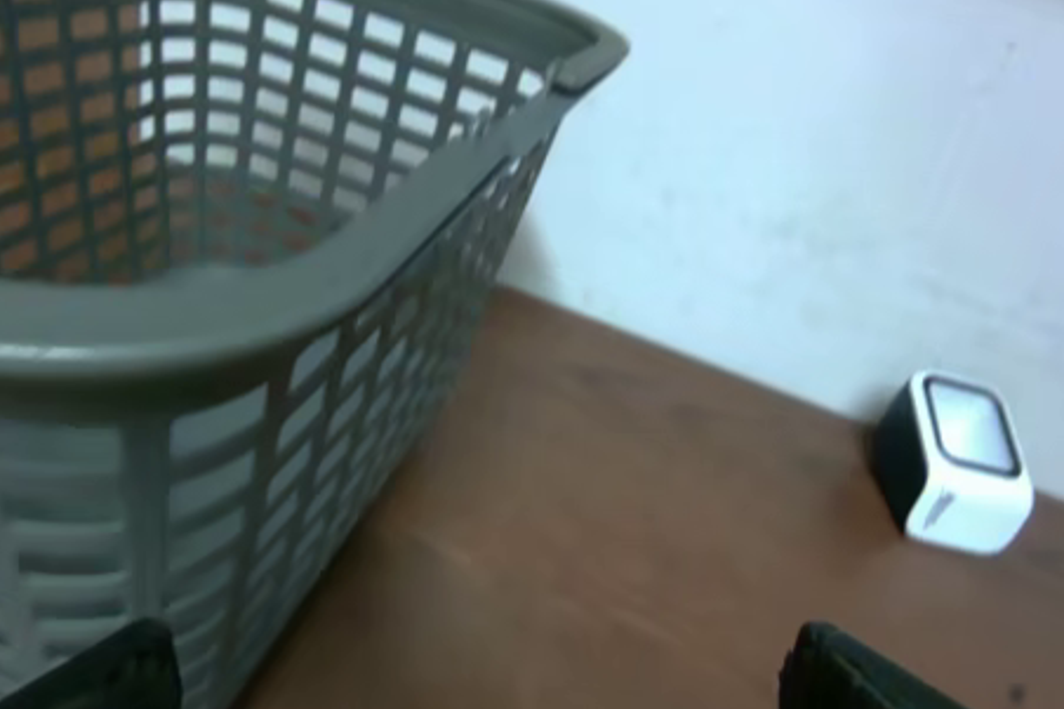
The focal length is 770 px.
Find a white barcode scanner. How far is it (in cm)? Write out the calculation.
Location: (945, 448)
Endpoints: (917, 376), (978, 552)
Span in pixels = sqrt((978 - 917)^2 + (552 - 376)^2) = 186 px
Real span ≈ 14.3 cm
Depth = focal length * real span / span in pixels = 770 * 14.3 / 186 = 59.2 cm
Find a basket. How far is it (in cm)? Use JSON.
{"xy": [175, 170], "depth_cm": 53.5}
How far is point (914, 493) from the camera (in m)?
0.581
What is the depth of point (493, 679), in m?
0.410
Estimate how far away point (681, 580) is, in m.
0.499
